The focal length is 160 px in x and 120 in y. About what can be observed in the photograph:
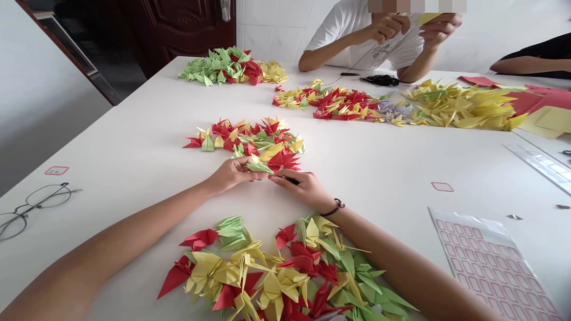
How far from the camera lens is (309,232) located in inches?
10.69

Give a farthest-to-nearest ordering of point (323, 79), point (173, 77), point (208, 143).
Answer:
point (323, 79) > point (173, 77) > point (208, 143)

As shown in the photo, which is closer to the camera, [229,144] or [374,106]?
[229,144]

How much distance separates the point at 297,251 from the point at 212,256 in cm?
12.5

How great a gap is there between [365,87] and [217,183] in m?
0.814

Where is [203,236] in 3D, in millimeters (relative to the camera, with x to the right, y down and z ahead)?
(-126, 156, 235)

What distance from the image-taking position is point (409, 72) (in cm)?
75.3

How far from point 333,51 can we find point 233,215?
80.7 cm

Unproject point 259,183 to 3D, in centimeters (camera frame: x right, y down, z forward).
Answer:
(-5.4, 6.2, 33.2)

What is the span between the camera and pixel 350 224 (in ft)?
0.921

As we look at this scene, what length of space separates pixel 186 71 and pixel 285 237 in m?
0.810

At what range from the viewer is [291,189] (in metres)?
0.288

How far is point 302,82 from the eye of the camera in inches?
30.44

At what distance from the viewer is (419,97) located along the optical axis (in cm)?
73.2

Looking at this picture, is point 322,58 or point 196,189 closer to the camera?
point 196,189

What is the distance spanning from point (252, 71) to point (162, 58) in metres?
1.476

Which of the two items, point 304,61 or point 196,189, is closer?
point 196,189

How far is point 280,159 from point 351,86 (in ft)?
2.055

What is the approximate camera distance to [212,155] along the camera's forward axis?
0.352 meters

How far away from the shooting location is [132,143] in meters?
0.322

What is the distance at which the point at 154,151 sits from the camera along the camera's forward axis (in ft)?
1.070

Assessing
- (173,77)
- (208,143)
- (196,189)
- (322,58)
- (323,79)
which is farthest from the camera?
(323,79)

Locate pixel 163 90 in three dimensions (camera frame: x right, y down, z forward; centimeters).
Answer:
(-43.5, -33.6, 48.6)
